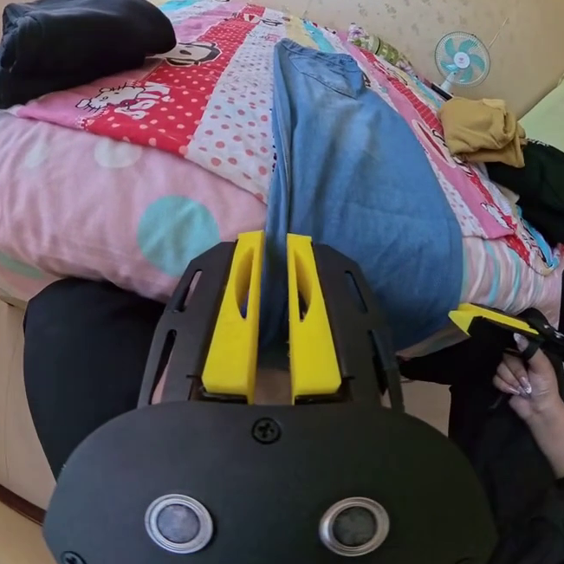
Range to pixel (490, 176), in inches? Somewhere near 22.9 in.
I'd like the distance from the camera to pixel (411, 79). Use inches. Maybe 40.5 in.
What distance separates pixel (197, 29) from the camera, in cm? That's 46.4 cm.
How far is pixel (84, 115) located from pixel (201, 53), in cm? About 36.5 cm.
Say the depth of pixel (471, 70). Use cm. Depth: 91.8 cm.
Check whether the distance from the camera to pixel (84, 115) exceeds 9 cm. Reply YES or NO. YES
